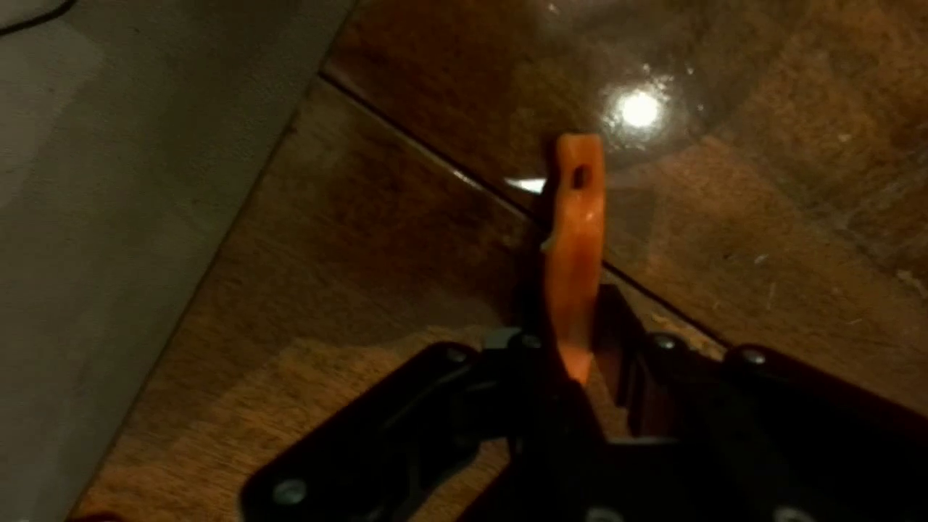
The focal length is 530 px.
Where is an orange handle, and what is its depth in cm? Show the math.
Position in the image: (577, 232)
Endpoints: (544, 255), (602, 260)
Span in the image = √((602 − 544)² + (260 − 255)²) = 58 px
Physical span ≈ 1.7 cm
Depth = focal length × physical span / span in the image = 530 × 1.7 / 58 = 15.5 cm
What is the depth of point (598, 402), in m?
0.191
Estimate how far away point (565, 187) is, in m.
0.147
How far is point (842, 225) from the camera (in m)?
0.178
